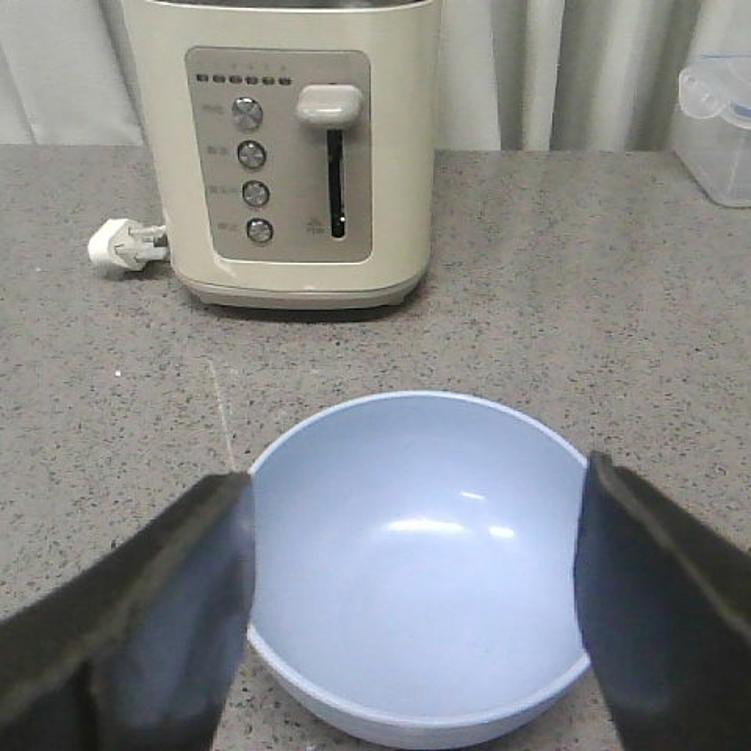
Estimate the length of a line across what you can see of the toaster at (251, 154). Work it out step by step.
Real size ≈ 14.1 cm
Endpoints: (152, 154), (432, 154)
Apparent size = 432 - 152 = 280 px
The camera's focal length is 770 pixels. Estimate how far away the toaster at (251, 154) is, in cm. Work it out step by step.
Distance = focal length * real size / apparent size = 770 * 14.1 / 280 = 38.8 cm
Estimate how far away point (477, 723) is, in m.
0.209
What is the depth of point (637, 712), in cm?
9.3
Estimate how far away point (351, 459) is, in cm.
31.2
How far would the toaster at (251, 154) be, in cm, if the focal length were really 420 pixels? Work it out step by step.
Distance = focal length * real size / apparent size = 420 * 14.1 / 280 = 21.1 cm
